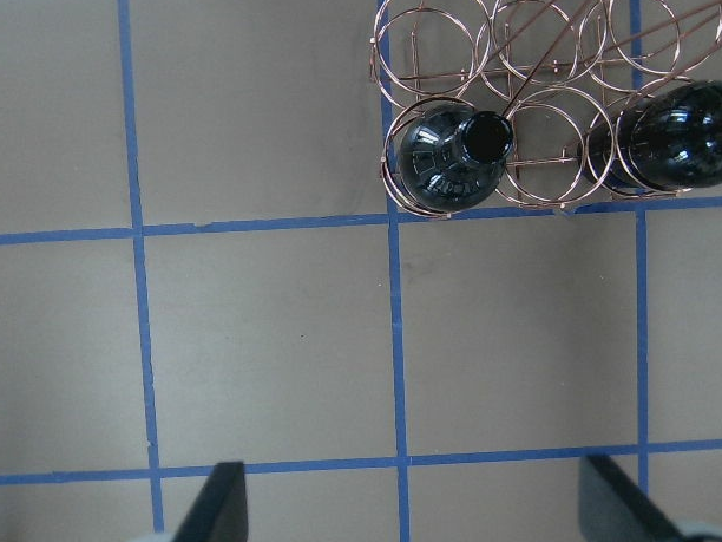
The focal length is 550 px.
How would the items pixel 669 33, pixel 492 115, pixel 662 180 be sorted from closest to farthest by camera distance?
pixel 492 115, pixel 662 180, pixel 669 33

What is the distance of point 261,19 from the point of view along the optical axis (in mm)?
509

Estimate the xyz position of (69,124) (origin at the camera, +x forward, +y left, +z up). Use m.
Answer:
(0.520, 0.277, 0.139)

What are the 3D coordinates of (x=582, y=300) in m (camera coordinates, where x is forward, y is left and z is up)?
(0.526, -0.215, -0.029)

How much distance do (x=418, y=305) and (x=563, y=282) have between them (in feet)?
0.467

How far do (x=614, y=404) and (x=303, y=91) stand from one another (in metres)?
0.428

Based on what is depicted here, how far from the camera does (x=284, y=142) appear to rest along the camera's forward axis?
519 millimetres

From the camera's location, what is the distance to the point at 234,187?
0.523 m

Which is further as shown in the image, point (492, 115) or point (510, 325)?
point (510, 325)

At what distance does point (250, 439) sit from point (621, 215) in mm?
422

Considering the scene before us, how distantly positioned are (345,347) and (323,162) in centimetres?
18.0

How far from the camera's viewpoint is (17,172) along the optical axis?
0.525m

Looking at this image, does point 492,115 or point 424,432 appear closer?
point 492,115

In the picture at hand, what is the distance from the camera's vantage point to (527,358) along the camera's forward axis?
53.2 centimetres

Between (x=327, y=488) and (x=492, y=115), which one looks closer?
(x=492, y=115)

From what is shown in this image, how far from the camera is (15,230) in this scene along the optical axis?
530 millimetres

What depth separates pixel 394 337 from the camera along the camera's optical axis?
0.533 m

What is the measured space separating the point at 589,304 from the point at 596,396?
0.092m

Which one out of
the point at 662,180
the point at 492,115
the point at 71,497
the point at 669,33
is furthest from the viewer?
the point at 71,497

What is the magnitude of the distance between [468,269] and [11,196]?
0.445m

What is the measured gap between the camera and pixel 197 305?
533 millimetres

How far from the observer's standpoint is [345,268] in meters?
0.528

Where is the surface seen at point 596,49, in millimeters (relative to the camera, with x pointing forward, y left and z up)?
(507, -222, 210)
